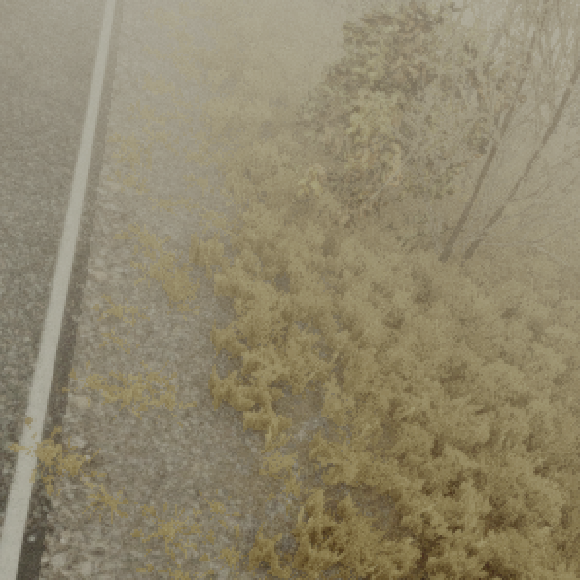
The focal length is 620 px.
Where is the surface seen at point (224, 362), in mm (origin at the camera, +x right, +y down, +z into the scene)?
(-779, 929, 7635)

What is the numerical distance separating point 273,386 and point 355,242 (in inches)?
136

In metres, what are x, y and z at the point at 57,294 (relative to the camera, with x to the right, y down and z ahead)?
(-2.66, 0.10, 7.43)

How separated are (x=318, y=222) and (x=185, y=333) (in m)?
3.65

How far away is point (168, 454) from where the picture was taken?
6429mm

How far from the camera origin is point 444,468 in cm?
743

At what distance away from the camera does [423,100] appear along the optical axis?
1001 cm

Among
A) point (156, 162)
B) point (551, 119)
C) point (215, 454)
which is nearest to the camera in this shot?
point (215, 454)

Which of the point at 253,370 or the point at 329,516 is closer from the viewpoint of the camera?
the point at 329,516

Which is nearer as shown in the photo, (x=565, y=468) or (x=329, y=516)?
(x=329, y=516)

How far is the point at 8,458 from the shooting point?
5.72 metres

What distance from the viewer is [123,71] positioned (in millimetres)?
12306

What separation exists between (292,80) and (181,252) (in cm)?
707

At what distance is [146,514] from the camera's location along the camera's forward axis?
19.2 feet

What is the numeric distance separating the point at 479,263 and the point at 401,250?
1.39 metres

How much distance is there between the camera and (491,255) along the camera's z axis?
11.9 m

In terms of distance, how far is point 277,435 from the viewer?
6.90 m

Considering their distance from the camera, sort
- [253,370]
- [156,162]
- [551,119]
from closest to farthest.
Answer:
[253,370] → [551,119] → [156,162]

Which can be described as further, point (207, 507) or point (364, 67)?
point (364, 67)

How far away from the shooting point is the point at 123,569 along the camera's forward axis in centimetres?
540

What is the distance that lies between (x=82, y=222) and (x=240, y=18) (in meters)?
8.42

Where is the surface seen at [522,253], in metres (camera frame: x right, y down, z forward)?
(4.75, -0.68, 12.54)

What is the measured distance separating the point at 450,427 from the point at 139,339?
406 cm
